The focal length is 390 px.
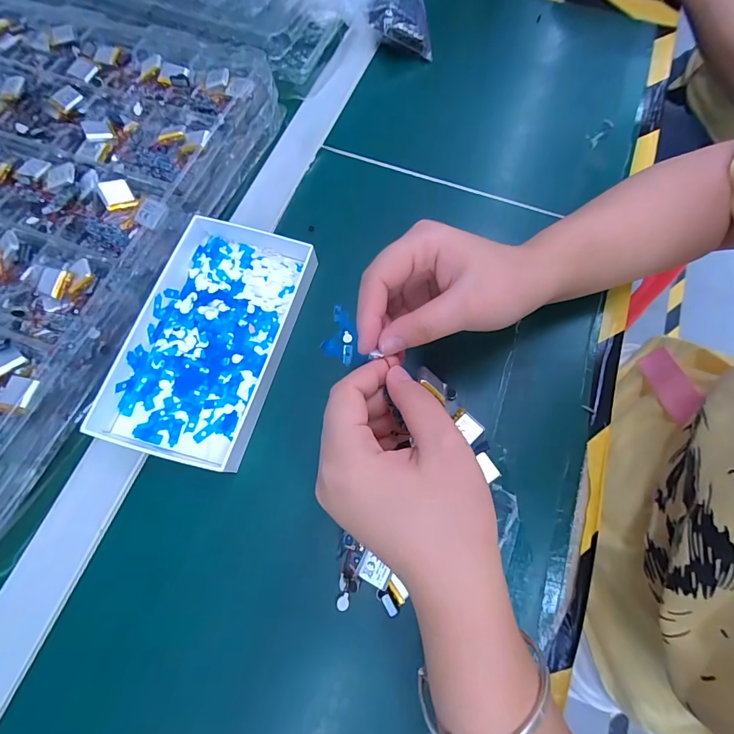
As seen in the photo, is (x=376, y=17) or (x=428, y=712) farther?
(x=376, y=17)

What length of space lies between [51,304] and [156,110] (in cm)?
18.1

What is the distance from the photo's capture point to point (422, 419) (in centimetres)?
18.6

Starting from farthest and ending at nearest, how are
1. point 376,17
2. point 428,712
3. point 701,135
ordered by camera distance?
point 701,135, point 376,17, point 428,712

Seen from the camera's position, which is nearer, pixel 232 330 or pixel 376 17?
pixel 232 330

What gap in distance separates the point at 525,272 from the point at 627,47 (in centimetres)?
41.6

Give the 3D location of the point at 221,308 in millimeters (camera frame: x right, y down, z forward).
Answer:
(-111, -47, 315)

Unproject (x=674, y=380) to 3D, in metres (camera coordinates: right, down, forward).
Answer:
(0.300, 0.012, 0.354)

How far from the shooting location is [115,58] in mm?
365

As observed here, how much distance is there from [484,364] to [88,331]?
28.2 cm

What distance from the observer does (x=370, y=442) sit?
7.05 inches

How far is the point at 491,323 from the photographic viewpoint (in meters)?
0.217

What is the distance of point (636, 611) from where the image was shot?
1.056 ft

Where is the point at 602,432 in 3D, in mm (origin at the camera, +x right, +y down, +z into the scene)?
(171, 46, 270)

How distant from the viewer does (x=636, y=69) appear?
400mm

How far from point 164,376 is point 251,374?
6.2 cm

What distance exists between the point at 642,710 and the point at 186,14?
765mm

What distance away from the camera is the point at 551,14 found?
0.402 m

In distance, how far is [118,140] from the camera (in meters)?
0.340

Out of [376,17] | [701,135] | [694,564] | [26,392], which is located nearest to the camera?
[694,564]

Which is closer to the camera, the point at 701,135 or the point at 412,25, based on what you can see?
the point at 412,25

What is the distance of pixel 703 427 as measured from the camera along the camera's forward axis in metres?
0.249

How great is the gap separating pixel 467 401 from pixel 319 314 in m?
0.170
